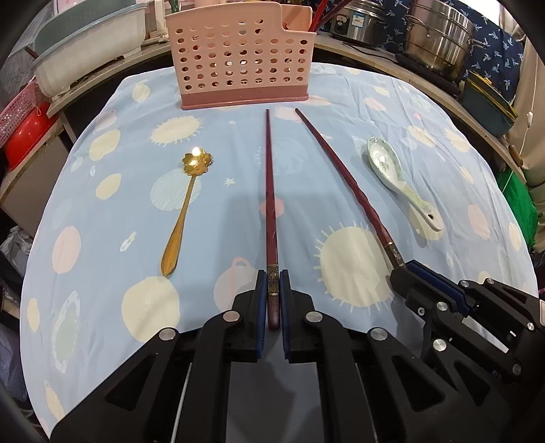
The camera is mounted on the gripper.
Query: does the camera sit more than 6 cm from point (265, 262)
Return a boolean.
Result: True
